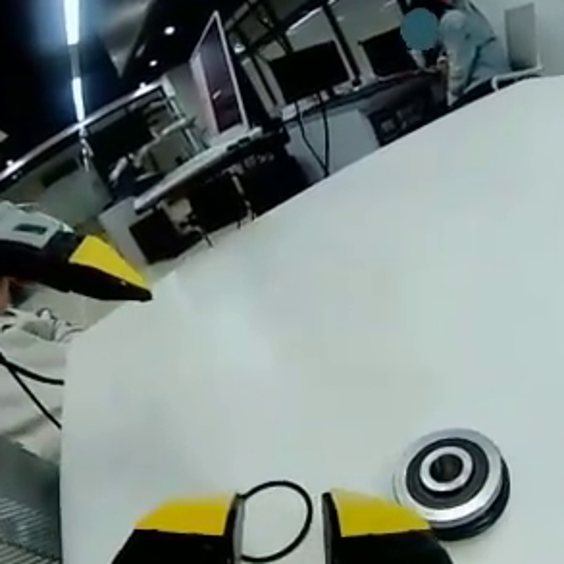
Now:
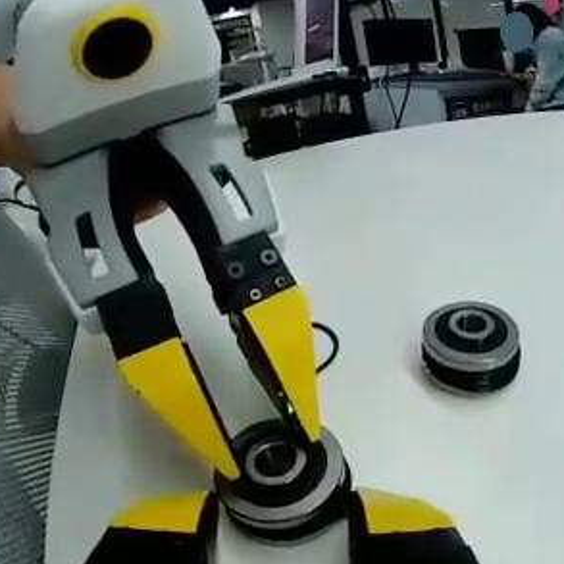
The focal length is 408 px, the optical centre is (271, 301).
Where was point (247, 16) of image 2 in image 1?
[159, 88]
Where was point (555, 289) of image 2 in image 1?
[533, 354]
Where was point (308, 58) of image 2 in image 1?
[221, 126]
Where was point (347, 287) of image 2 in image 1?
[309, 418]
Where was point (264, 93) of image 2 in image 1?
[188, 177]
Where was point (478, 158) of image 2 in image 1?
[416, 191]
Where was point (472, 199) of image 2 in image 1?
[421, 251]
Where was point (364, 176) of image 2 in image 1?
[304, 251]
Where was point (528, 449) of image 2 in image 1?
out of view
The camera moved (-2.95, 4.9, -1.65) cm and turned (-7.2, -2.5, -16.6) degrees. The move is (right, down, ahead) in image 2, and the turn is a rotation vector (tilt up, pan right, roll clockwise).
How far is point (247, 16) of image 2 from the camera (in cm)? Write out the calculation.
Match in image 1: (159, 88)
Lens distortion: too large to triangulate
Depth by eye ≈ 371.3 cm
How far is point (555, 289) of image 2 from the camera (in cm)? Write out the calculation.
Match in image 1: (533, 354)
Lens distortion: too large to triangulate
Depth by eye ≈ 18.7 cm
